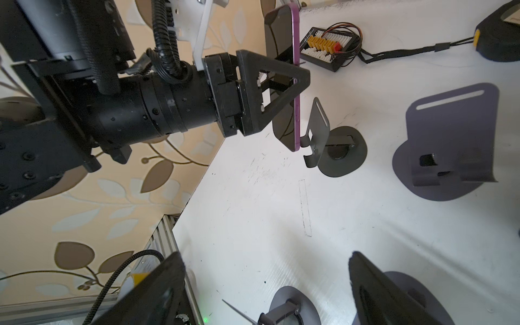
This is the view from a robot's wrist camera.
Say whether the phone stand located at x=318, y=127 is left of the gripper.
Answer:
No.
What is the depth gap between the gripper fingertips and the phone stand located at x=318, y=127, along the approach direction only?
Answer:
Something like 171 mm.
